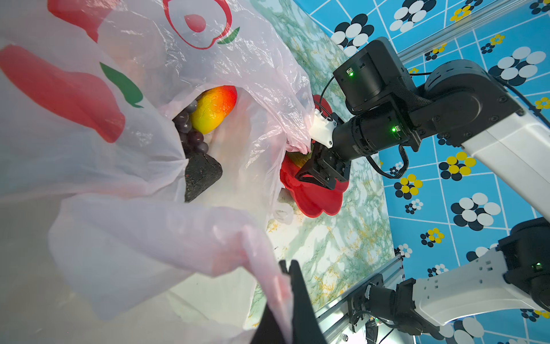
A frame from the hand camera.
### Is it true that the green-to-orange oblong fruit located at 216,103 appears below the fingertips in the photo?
No.

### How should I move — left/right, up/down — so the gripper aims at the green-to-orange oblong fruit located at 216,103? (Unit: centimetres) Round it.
9 cm left, then 4 cm up.

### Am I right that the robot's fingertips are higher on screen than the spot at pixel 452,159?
No.

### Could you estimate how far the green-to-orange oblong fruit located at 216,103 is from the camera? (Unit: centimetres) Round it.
25 cm.

